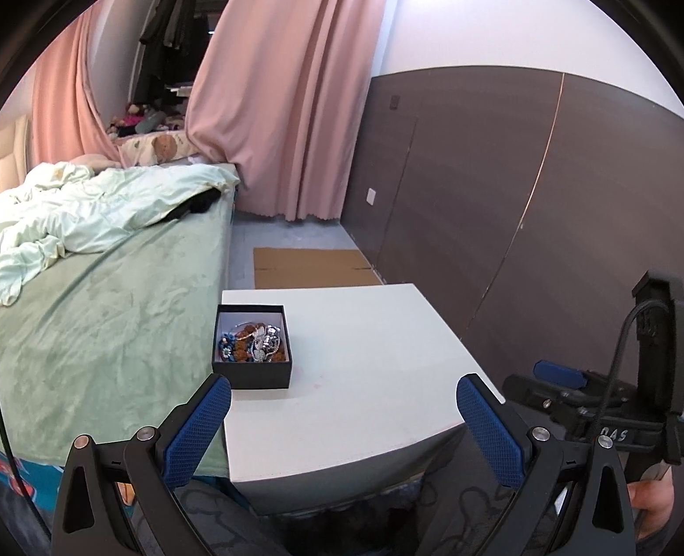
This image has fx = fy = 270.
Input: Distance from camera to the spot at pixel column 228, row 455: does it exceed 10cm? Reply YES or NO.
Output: YES.
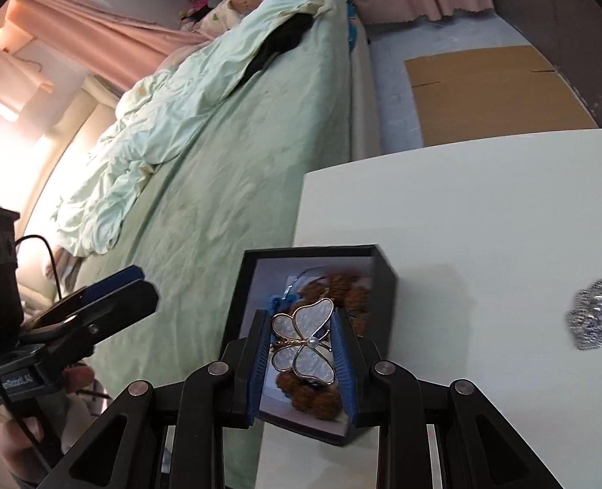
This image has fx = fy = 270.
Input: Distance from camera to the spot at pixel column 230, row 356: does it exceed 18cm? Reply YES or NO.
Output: NO.
